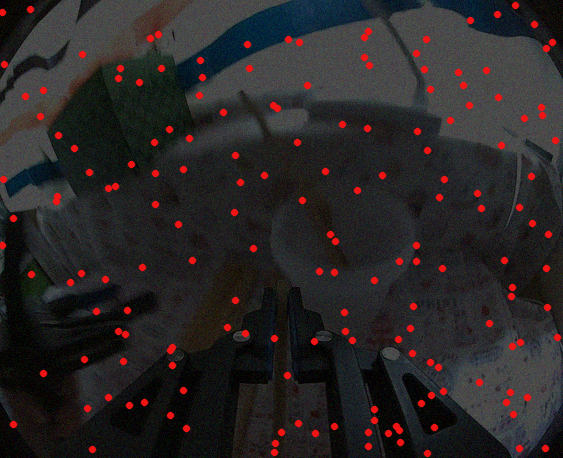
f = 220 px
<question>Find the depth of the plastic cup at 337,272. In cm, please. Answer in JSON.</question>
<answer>{"estimate_cm": 10.7}</answer>
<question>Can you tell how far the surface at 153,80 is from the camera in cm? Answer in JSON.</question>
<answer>{"estimate_cm": 16.7}</answer>
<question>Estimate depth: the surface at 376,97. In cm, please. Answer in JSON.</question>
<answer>{"estimate_cm": 15.5}</answer>
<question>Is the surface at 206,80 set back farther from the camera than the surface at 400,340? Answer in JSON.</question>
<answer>{"estimate": true}</answer>
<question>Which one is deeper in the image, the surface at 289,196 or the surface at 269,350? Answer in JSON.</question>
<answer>{"estimate": "surface at 289,196"}</answer>
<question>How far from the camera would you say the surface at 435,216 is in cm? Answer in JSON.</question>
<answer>{"estimate_cm": 18.7}</answer>
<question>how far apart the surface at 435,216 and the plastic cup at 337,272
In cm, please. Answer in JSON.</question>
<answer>{"estimate_cm": 16.2}</answer>
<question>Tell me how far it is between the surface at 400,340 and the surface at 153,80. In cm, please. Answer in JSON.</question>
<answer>{"estimate_cm": 37.5}</answer>
